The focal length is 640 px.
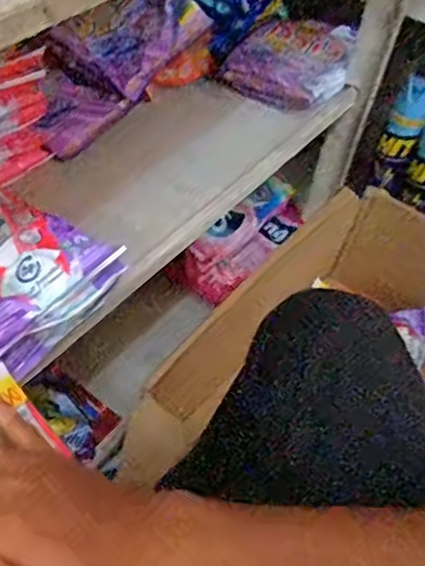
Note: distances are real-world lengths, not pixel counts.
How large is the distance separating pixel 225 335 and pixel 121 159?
38.1 cm

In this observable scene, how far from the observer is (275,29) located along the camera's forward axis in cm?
100.0

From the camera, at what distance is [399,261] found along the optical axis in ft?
3.944

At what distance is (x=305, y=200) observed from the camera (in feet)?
3.869

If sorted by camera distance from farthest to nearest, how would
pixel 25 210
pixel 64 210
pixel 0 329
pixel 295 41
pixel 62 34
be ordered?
pixel 295 41
pixel 62 34
pixel 64 210
pixel 25 210
pixel 0 329

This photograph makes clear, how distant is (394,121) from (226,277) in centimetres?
39.5

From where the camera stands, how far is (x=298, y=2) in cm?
103.7

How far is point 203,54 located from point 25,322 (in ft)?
1.881

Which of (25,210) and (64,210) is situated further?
(64,210)

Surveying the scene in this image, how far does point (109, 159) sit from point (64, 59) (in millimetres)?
170

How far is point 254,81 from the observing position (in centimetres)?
95.1

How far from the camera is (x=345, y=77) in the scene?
3.248ft

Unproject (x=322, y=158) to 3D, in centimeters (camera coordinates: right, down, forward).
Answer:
(17.8, -20.9, 109.7)

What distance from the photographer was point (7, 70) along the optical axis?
0.697 metres

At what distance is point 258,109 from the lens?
37.06 inches

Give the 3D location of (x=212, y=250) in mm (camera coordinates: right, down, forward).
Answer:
(-3, -53, 1047)

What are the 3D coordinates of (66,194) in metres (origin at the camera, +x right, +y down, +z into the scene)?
(-0.184, -0.111, 0.778)

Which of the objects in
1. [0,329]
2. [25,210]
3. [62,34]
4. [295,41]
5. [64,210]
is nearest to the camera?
[0,329]

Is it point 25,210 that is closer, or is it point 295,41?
point 25,210

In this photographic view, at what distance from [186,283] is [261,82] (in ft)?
1.112

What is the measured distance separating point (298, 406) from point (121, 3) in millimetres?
608

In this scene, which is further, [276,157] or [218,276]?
[218,276]

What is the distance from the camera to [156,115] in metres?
0.916
